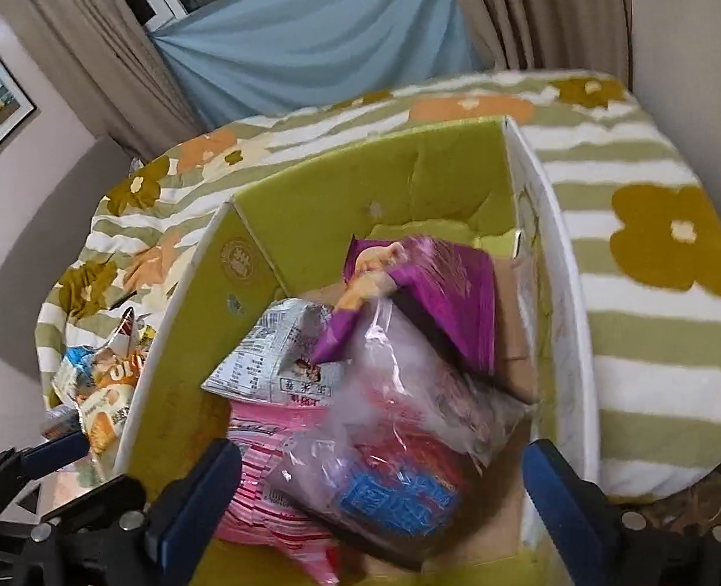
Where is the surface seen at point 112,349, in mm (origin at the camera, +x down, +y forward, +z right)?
(55, 349, -291)

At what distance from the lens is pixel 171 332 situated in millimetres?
229

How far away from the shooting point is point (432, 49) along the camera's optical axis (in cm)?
114.2

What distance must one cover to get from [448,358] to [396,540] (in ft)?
0.30

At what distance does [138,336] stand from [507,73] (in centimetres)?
115.0

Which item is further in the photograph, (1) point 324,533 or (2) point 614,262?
(2) point 614,262

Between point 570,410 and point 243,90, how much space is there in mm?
1643

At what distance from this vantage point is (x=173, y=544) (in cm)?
5.7

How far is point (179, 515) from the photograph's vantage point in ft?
0.21

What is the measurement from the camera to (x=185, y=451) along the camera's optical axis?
0.21 m

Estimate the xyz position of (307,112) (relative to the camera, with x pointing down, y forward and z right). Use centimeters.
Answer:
(-61.9, 112.4, -18.2)

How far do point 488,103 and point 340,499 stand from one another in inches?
33.89

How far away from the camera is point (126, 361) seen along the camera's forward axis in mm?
293

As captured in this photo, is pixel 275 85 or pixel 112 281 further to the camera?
pixel 275 85

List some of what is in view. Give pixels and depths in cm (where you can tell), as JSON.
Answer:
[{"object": "purple packet", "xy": [438, 295], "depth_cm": 18.8}, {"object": "box", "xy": [189, 354], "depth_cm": 23.8}, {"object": "pink packet", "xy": [266, 490], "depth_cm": 16.5}, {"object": "striped floral blanket", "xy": [675, 354], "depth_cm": 32.4}, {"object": "clear bag", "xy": [408, 431]}]

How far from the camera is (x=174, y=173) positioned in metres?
1.15

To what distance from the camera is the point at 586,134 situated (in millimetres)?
612

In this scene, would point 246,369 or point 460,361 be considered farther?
point 246,369
